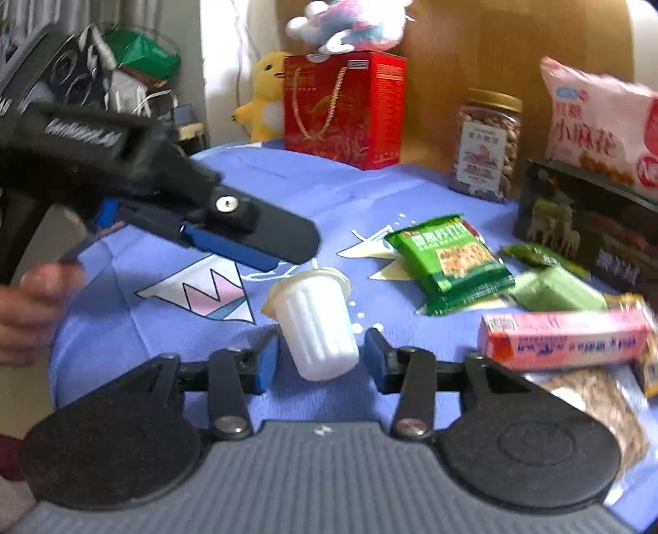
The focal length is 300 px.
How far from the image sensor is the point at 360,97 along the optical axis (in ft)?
1.361

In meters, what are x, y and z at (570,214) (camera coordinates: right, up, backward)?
(0.236, 0.045, -0.213)

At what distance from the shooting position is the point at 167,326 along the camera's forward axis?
17.5cm

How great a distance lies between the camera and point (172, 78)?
2.395ft

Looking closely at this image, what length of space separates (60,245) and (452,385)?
16.5cm

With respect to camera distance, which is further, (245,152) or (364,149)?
(245,152)

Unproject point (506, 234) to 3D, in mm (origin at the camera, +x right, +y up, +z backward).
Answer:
(197, 29, -277)

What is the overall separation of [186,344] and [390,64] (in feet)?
1.540

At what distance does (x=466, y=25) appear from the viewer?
33.9 centimetres

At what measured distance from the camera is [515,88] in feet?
1.117

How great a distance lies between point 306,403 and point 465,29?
1.805 ft

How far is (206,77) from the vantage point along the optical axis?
0.661 m

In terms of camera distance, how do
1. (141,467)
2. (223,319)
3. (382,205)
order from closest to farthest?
1. (141,467)
2. (223,319)
3. (382,205)

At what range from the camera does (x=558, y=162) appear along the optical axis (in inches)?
10.79

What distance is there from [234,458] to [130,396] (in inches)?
1.27

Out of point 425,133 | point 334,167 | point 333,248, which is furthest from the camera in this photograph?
point 425,133

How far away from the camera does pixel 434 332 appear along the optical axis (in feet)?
0.547

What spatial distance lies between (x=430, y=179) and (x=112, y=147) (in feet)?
1.435

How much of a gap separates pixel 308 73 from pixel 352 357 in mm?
498

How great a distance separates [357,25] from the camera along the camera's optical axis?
34.3cm

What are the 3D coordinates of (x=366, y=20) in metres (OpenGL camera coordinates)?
(0.067, 0.352, -0.337)

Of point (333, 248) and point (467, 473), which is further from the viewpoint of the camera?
point (333, 248)

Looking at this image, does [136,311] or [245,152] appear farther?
[245,152]
